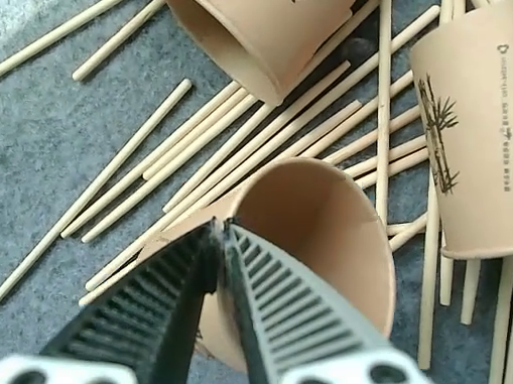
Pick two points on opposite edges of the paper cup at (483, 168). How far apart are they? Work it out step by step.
Physical span ≈ 8.9 cm
Edge pixels: (483, 9), (483, 257)
Apparent span = 257 − 9 = 248 px
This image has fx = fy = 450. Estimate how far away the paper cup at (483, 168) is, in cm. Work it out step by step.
Distance = focal length × physical span / apparent span = 450 × 8.9 / 248 = 16.1 cm
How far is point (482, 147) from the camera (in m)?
0.162
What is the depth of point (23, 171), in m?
0.274
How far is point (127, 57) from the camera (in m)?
0.260
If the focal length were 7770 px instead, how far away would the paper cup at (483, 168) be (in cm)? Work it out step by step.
Distance = focal length × physical span / apparent span = 7770 × 8.9 / 248 = 278.8 cm
